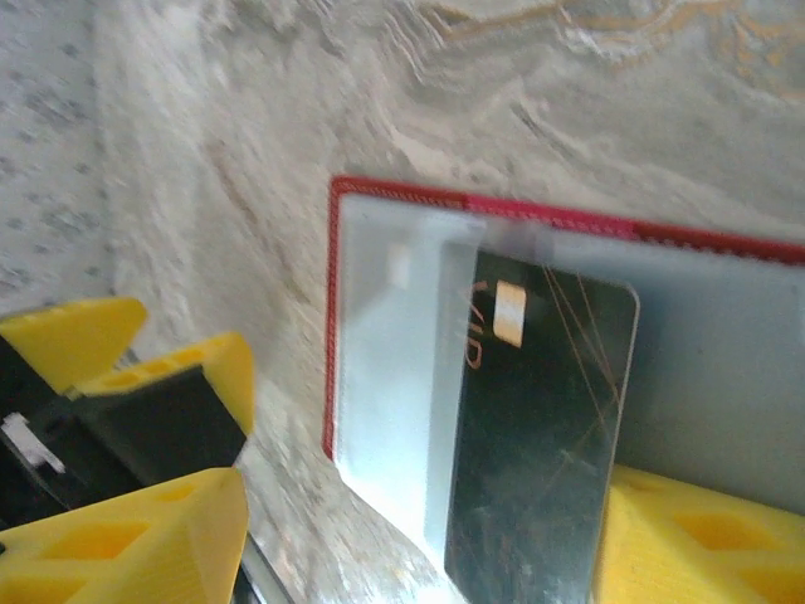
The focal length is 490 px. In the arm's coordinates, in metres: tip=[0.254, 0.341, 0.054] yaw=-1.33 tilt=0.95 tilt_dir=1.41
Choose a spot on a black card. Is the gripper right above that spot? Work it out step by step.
Black card: at (541, 429)
Going straight down, the gripper lands at: (483, 459)
Error right in the picture ≈ 0.015 m
Error up in the picture ≈ 0.012 m
Picture right, in the arm's axes = (cos(yaw), sin(yaw)) = (cos(-1.33), sin(-1.33)) = (0.238, -0.971)
Picture up, in the arm's axes = (-sin(yaw), cos(yaw)) = (0.971, 0.238)
Move = error right × picture right + error up × picture up = 0.015 × (0.238, -0.971) + 0.012 × (0.971, 0.238) = (0.015, -0.012) m
Goal = tip + move = (0.254, 0.341) + (0.015, -0.012) = (0.269, 0.329) m
Length of the move = √(0.015² + (-0.012)²) = 0.019 m
Lined up (within 0.02 m)? 0.019 < 0.02, so yes
